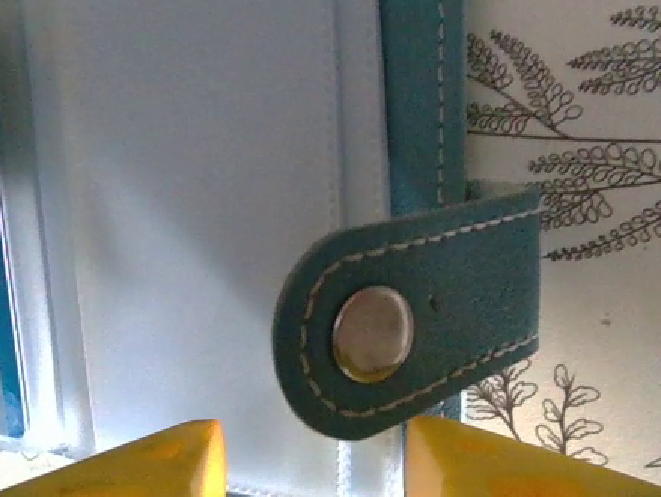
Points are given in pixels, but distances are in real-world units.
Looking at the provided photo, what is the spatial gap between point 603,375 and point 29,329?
0.348 feet

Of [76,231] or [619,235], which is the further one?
[76,231]

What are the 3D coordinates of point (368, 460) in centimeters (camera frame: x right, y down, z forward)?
(0.6, 3.5, 9.9)

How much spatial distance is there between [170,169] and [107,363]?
41 millimetres

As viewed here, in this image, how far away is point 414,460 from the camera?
8.8cm

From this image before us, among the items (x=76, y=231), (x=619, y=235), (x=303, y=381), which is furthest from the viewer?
(x=76, y=231)

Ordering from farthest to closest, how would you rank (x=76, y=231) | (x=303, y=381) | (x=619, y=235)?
(x=76, y=231) → (x=619, y=235) → (x=303, y=381)

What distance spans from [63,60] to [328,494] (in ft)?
0.294

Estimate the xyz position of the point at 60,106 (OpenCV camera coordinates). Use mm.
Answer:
(-49, -26, 104)

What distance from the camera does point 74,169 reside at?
0.106 meters

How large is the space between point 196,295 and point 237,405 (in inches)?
0.82

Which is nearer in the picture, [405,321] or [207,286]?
[405,321]

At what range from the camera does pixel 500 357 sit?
0.082 metres

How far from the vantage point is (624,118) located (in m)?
0.084

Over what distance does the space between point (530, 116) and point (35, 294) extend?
9.7 cm

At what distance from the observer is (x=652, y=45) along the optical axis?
81 millimetres

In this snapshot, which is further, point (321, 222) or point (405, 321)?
point (321, 222)

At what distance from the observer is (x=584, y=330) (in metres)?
0.091

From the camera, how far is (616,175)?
0.085 meters

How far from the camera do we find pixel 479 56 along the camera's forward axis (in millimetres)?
88

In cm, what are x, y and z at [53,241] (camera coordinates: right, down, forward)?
(-5.3, -0.1, 11.1)

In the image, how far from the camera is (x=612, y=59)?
0.083 m

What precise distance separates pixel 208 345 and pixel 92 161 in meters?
0.039
